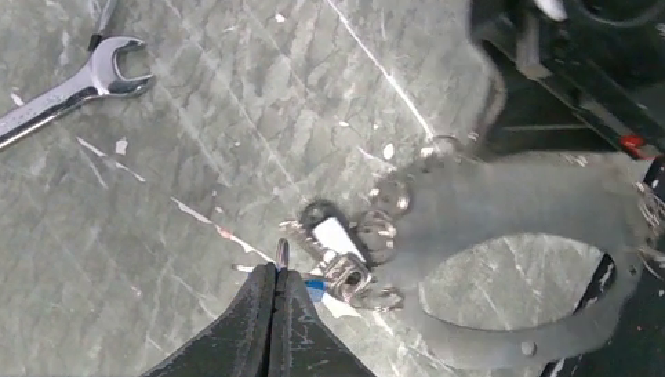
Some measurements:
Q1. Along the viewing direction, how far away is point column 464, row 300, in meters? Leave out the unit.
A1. 0.322

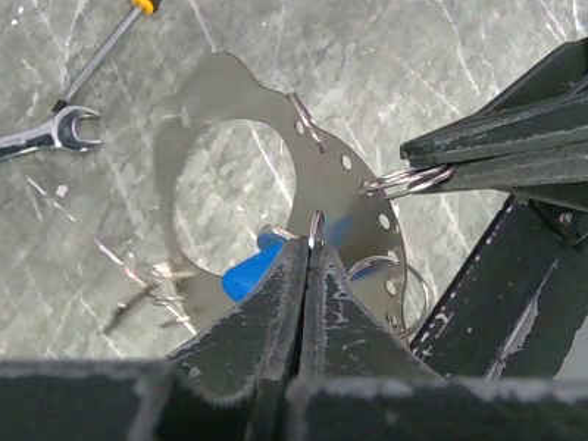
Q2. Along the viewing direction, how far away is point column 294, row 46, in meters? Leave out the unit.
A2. 0.506

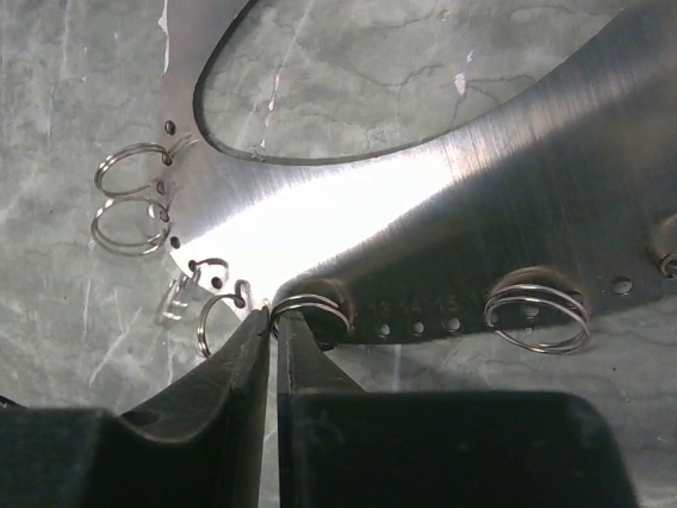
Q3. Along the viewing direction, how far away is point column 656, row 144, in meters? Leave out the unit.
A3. 0.109

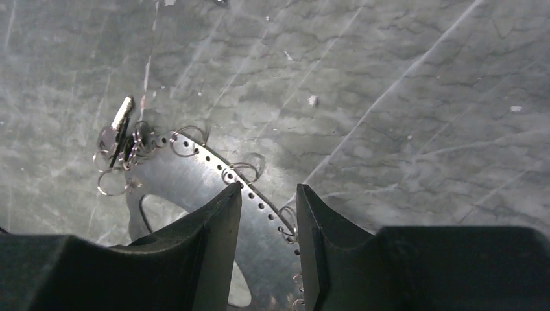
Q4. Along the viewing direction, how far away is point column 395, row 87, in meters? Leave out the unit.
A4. 0.147

